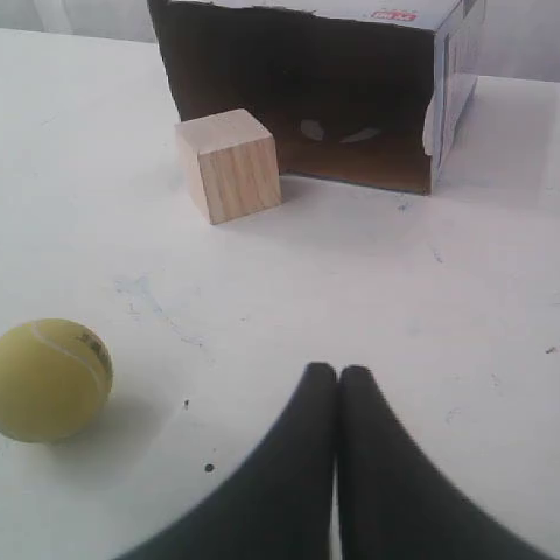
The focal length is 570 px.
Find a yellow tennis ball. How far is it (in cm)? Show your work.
Pixel: (43, 380)
Opposite edges: (44, 319), (44, 442)
Apparent span = 442 − 319 = 123 px
Actual span ≈ 5.7 cm
Distance = focal length × actual span ÷ apparent span = 570 × 5.7 ÷ 123 = 26.4 cm
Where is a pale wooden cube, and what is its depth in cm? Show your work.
Pixel: (229, 163)
Opposite edges: (218, 113), (243, 216)
Apparent span = √((243 − 218)² + (216 − 113)²) = 106 px
Actual span ≈ 8.6 cm
Distance = focal length × actual span ÷ apparent span = 570 × 8.6 ÷ 106 = 46.2 cm
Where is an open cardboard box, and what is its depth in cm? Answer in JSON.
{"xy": [316, 82], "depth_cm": 44.6}
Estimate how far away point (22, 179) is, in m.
0.513
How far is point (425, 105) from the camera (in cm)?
42.1
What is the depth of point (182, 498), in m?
0.267
